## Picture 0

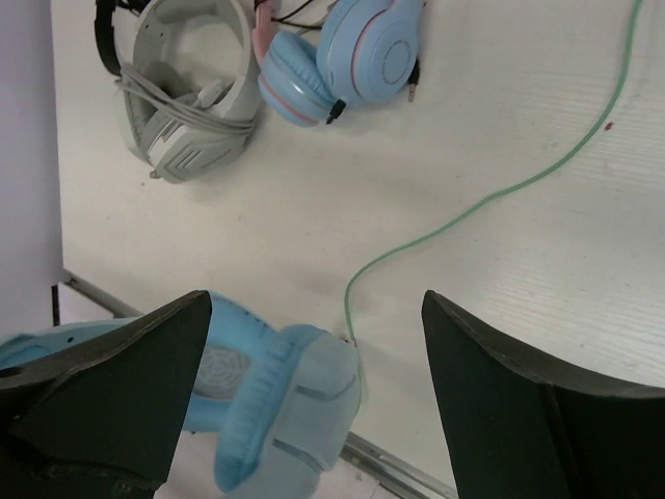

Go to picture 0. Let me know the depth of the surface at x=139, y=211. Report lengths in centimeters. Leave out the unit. 61.2
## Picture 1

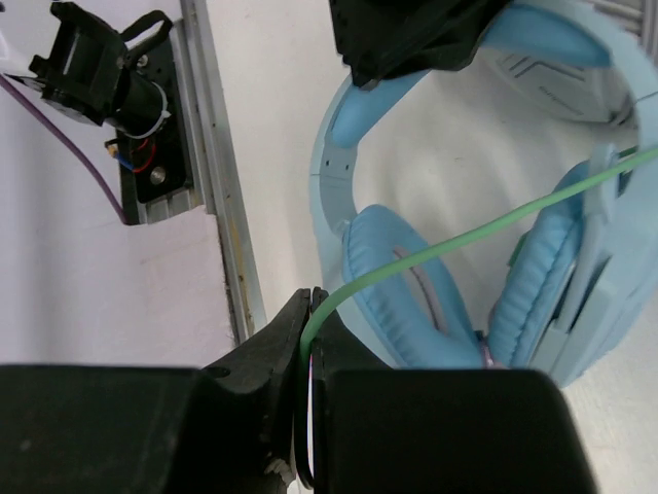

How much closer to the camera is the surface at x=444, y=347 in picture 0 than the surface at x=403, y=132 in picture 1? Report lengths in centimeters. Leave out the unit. 23.0
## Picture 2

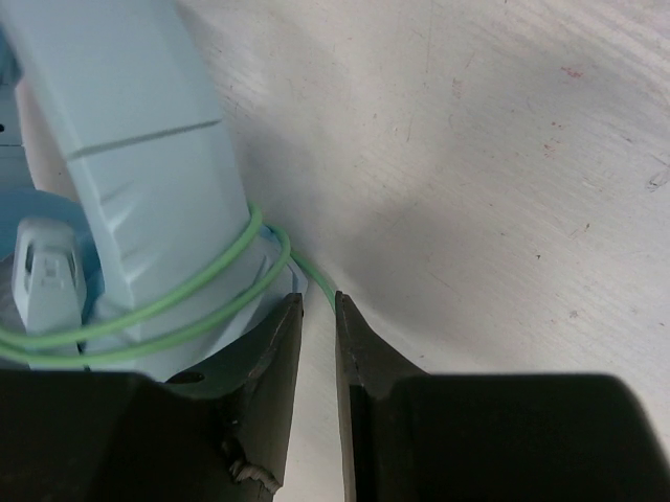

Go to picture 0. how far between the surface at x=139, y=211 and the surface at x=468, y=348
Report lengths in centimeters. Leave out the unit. 61.2
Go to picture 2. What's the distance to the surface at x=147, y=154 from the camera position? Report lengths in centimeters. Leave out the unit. 9.8
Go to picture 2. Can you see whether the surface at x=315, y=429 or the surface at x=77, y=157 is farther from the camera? surface at x=315, y=429
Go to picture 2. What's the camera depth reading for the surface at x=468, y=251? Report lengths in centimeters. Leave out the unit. 14.9
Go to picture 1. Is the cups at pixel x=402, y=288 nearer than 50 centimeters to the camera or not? Yes
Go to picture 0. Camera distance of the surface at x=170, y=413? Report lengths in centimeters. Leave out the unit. 11.5
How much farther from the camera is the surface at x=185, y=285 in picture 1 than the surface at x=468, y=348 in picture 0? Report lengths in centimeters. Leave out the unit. 31.1
